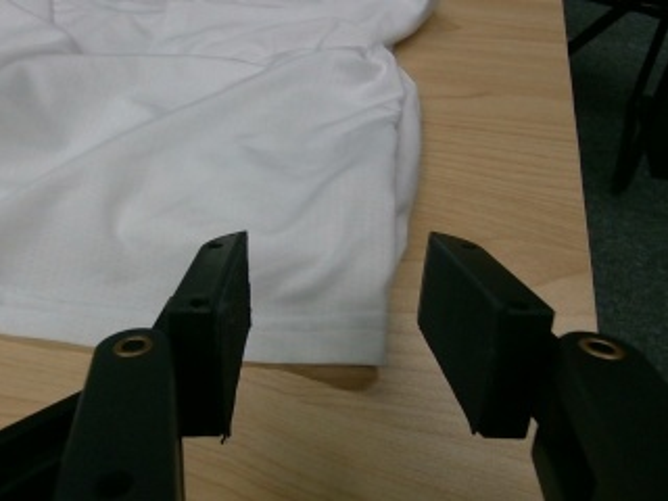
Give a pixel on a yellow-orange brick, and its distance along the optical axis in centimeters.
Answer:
I can't spot any yellow-orange brick.
How much distance separates the camera from the spot at x=9, y=266?
Answer:
The spot at x=9, y=266 sits 16.6 centimetres from the camera.
